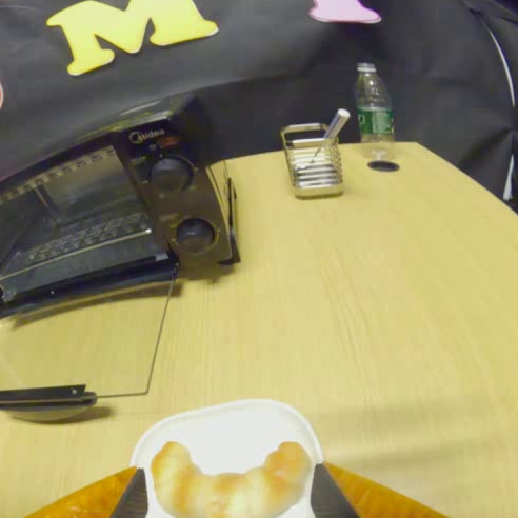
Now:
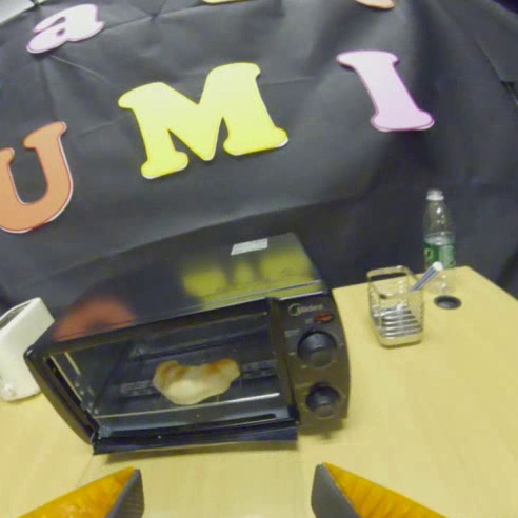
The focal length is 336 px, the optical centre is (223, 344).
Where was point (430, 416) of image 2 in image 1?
[332, 263]
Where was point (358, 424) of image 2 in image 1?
[250, 270]
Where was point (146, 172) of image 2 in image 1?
[73, 70]
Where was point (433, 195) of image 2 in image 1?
[364, 67]
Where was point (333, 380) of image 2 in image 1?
[205, 214]
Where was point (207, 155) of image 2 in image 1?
[133, 48]
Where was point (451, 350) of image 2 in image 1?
[377, 205]
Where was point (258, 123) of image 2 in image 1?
[186, 18]
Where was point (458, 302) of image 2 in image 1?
[395, 167]
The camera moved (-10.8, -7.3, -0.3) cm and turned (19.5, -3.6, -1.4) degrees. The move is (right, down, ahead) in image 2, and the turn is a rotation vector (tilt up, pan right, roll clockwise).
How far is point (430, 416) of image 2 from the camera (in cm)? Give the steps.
In image 1: (332, 263)
Lens distortion: too large to triangulate
Estimated depth ≈ 32.7 cm
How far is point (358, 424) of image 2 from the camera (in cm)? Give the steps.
In image 1: (250, 270)
Lens distortion: too large to triangulate
Estimated depth ≈ 35.6 cm
